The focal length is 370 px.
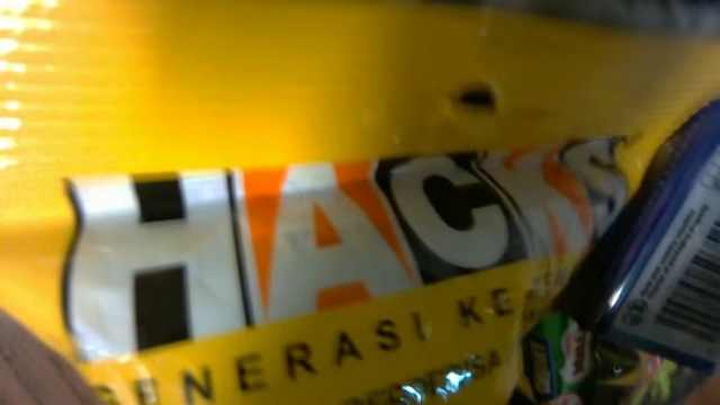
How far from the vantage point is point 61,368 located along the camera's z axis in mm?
86

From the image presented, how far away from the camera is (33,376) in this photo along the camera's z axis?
0.280ft
